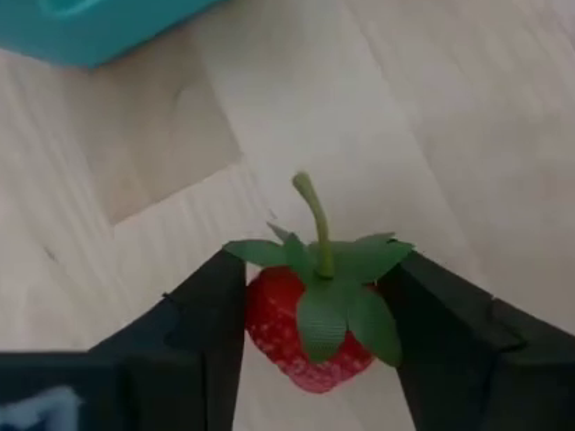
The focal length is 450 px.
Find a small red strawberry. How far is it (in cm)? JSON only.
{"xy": [320, 325], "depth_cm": 9.1}
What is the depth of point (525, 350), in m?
0.057
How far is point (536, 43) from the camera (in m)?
0.123
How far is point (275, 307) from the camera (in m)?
0.096
